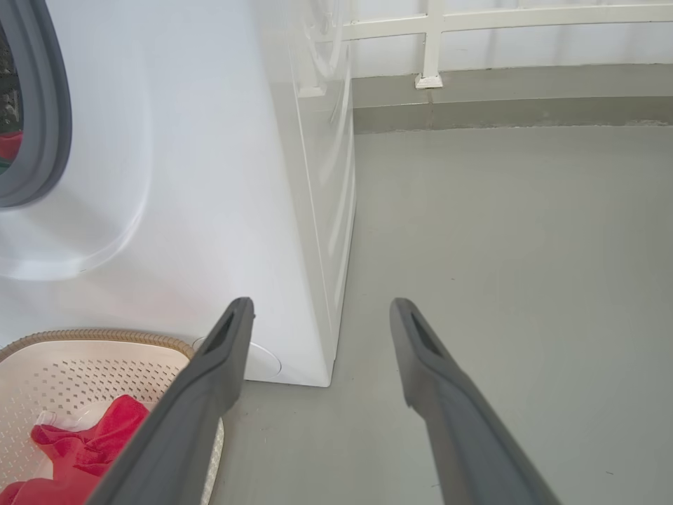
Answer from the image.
Prompt: How far does the spot at pixel [221, 224] lie from the point of view of this shot? (in cm)
Response: Depth: 23.3 cm.

Prompt: Please report the distance between the lens and the spot at pixel [348, 254]. (in cm)
Response: 56.7 cm, roughly.

Prompt: I'd like to know which is nearer the camera: the spot at pixel [107, 446] or the spot at pixel [294, 116].
Response: The spot at pixel [294, 116] sits closer.

Prompt: In the actual world, the spot at pixel [164, 34] is how far from the spot at pixel [107, 446]? (in cm)
Response: 40.4 cm or so.

Prompt: Which is farther from the spot the photo was taken from, the spot at pixel [5, 475] or the spot at pixel [618, 130]?
Response: the spot at pixel [618, 130]

Prompt: Guess how far the spot at pixel [164, 34] is from the lens. (in cm)
Response: The depth is 15.2 cm.

